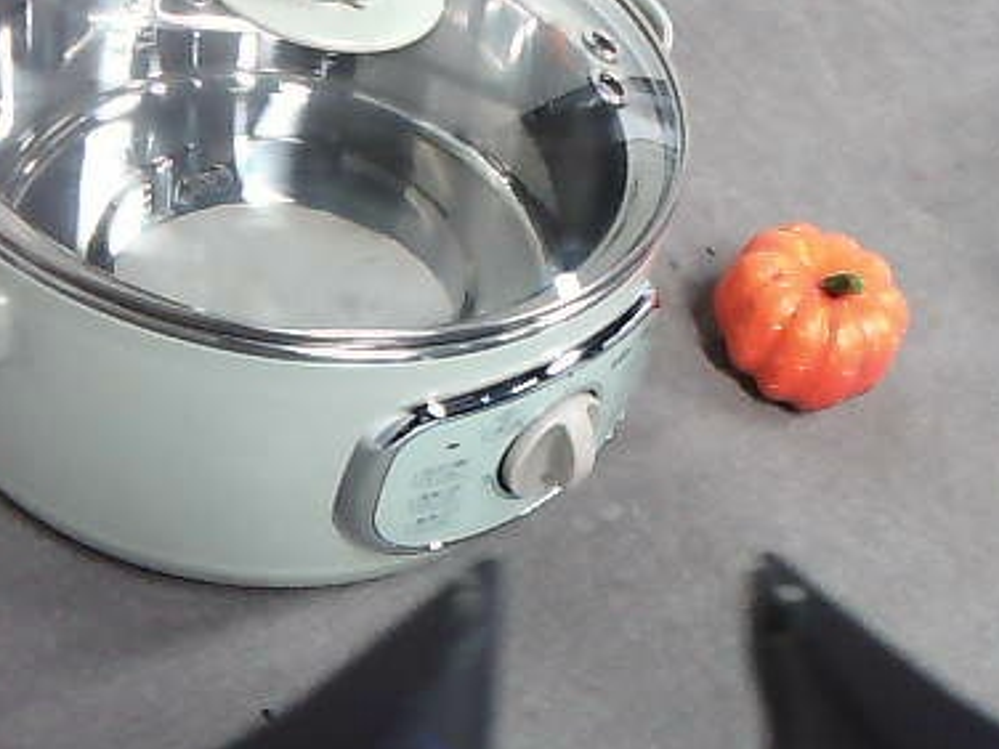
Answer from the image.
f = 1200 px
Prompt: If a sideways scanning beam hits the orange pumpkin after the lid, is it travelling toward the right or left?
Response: Right.

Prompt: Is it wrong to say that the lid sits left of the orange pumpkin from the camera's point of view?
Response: No.

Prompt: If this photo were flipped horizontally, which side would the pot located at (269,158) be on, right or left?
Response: Right.

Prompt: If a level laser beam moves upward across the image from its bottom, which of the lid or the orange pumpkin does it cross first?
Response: The orange pumpkin.

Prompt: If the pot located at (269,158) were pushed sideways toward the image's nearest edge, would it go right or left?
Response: Left.

